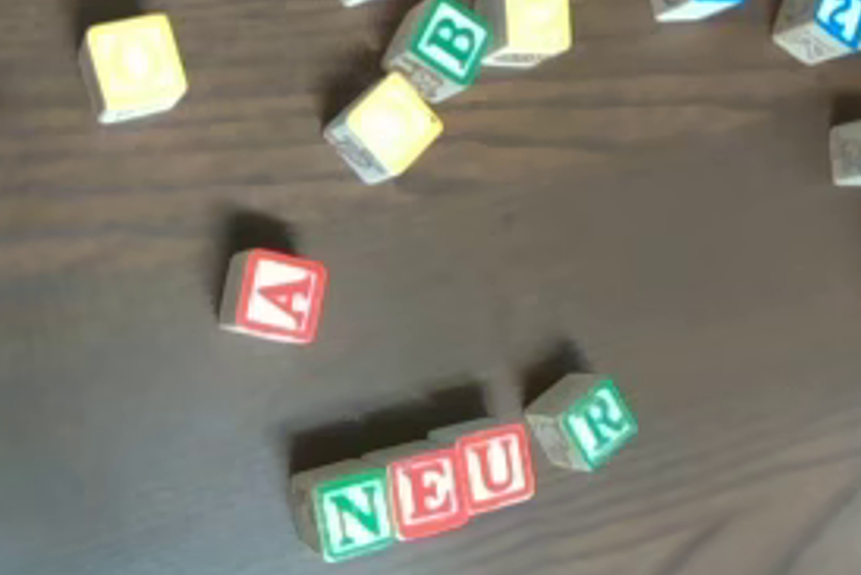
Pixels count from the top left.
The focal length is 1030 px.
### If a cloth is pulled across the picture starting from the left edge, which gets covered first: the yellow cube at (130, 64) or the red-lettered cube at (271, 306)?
the yellow cube

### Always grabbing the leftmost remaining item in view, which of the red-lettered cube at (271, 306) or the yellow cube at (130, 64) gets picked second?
the red-lettered cube

